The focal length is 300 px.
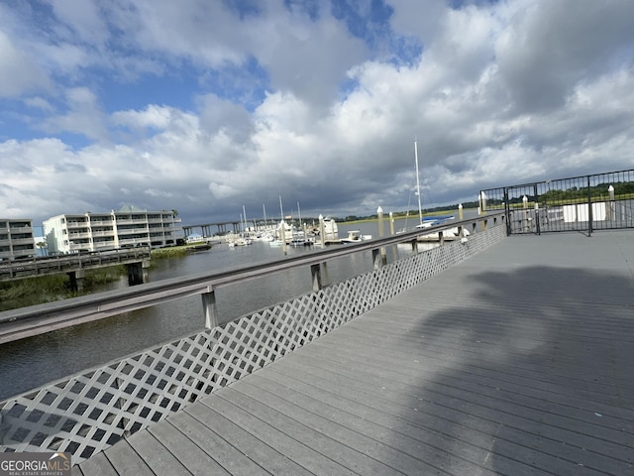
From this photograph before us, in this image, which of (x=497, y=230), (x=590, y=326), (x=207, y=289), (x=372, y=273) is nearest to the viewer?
(x=207, y=289)

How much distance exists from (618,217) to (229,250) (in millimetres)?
49171

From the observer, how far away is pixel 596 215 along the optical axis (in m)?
12.9

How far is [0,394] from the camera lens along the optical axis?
7.05 metres

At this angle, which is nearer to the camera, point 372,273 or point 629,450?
point 629,450

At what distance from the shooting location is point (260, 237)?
74.7 meters

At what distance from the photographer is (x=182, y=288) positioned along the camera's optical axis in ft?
7.94

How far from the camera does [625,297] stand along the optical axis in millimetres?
3795

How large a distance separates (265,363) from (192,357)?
2.56ft

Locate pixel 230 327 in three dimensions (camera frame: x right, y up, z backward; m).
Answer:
(-0.80, -0.82, -2.80)

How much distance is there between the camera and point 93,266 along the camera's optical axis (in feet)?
74.5

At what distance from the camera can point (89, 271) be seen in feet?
86.6

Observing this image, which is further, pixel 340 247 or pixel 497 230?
pixel 497 230

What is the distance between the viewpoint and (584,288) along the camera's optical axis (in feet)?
14.3

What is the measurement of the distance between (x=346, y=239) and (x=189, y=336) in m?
34.5

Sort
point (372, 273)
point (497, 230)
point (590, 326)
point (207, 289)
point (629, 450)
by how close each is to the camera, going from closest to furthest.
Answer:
1. point (629, 450)
2. point (207, 289)
3. point (590, 326)
4. point (372, 273)
5. point (497, 230)

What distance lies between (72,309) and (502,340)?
355 centimetres

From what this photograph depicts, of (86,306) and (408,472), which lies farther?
(86,306)

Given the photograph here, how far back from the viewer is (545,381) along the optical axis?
2.24 meters

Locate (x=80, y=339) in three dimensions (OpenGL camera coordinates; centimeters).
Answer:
(-823, -354, -1060)

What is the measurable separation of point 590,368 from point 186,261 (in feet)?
131

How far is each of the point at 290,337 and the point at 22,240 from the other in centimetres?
5842

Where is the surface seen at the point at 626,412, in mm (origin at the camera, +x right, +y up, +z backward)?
(1873, -1052, -1841)
